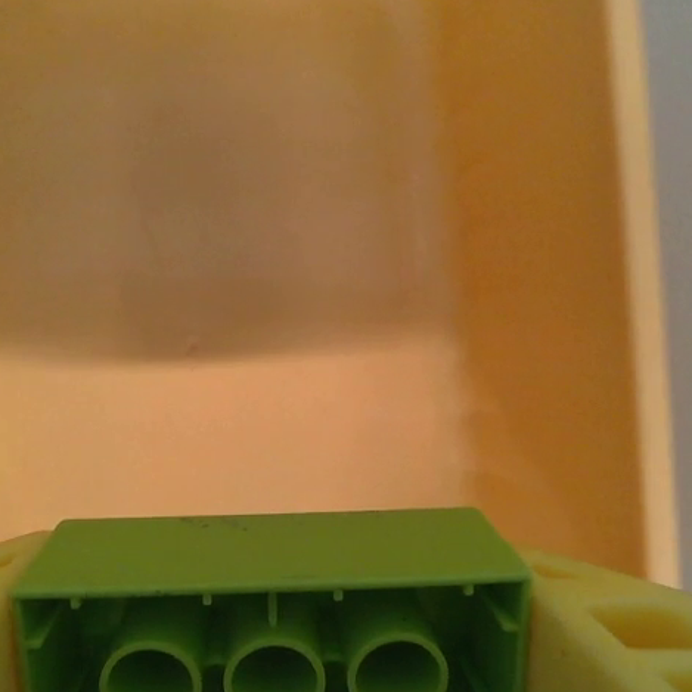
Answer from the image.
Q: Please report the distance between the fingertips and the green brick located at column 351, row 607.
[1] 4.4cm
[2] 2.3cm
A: [2] 2.3cm
